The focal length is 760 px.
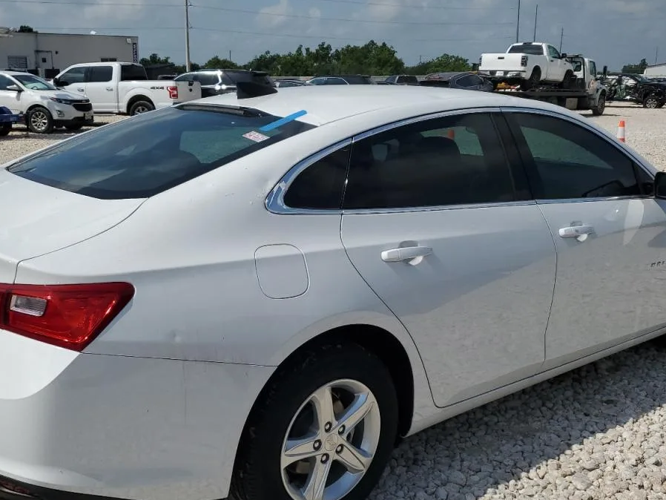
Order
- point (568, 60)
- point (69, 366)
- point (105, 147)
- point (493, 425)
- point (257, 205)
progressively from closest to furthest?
point (69, 366) < point (257, 205) < point (105, 147) < point (493, 425) < point (568, 60)

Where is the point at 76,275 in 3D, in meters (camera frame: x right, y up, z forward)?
(-0.73, -0.07, 2.15)

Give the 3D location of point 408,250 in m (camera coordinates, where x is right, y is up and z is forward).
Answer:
(0.28, 0.00, 2.85)

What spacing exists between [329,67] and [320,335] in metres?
70.4

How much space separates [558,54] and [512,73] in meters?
3.08

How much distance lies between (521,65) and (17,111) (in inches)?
713

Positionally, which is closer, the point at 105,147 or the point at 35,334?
the point at 35,334

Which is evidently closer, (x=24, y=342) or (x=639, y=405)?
(x=24, y=342)

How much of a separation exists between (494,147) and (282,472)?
5.67ft

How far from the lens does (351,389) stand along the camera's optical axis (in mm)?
2757

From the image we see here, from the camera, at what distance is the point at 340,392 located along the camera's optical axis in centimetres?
279

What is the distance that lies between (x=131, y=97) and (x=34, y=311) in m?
21.8

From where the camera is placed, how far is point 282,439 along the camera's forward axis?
8.32ft

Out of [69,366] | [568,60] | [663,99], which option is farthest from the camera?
[663,99]

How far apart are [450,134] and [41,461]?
82.3 inches

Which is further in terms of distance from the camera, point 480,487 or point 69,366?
point 480,487

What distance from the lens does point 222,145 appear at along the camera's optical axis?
285cm

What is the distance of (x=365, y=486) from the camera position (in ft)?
9.60

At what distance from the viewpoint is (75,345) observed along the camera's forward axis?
212 cm

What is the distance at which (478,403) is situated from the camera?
3337mm

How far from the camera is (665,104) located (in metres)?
43.9

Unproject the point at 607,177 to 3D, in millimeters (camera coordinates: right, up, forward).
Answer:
(1381, 363, 3923)

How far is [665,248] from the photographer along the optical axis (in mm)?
4080
